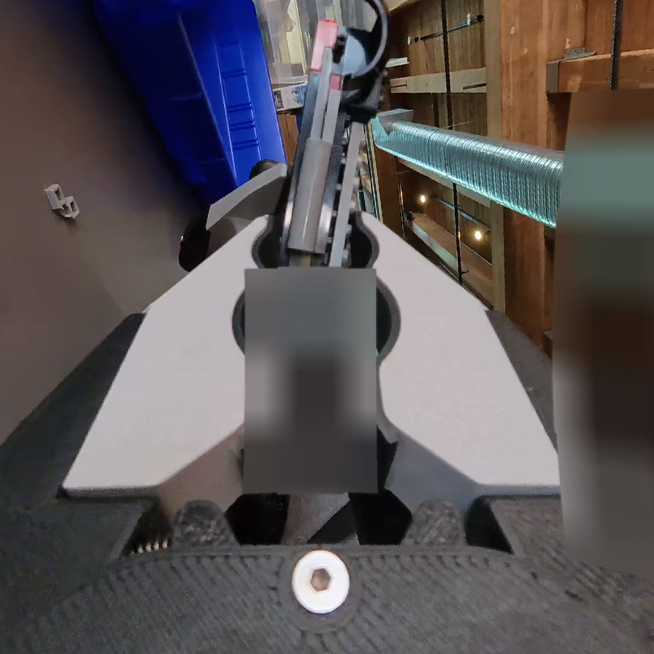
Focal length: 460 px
7cm: is pixel (340, 122) farther than that from the camera? (Y/N)

Y

From the camera, how far is pixel (399, 274) in cm? Answer in a sentence.

The distance from the camera to pixel (399, 274) comes out to 10.5cm.

Distance of pixel (512, 16) from camera < 600cm? (Y/N)

Y

depth from camera for pixel (488, 21)
Report lengths in cm. Answer in a sentence.

The camera is separated from pixel (488, 21) by 343.3cm.

